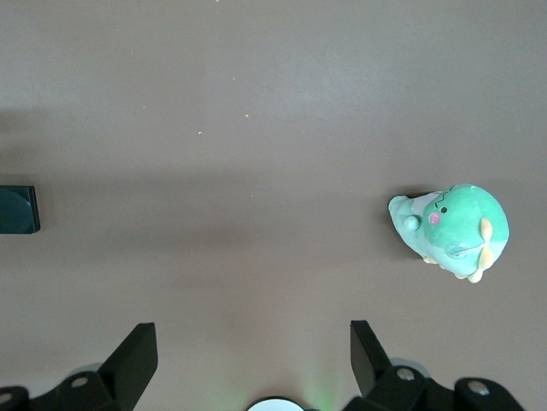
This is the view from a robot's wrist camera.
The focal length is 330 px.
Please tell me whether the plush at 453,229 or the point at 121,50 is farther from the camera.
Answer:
The point at 121,50.
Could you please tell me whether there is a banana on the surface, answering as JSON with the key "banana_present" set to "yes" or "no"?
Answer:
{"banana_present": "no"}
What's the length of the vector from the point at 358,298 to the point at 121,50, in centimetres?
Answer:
Approx. 59.2 centimetres.
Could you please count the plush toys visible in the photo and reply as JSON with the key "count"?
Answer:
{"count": 1}
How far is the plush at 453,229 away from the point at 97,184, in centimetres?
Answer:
Approx. 55.9 centimetres.
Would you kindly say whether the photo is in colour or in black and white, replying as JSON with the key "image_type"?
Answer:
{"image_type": "colour"}
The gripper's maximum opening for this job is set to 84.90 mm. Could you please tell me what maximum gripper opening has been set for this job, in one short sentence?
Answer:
The maximum gripper opening is set to 84.90 mm.
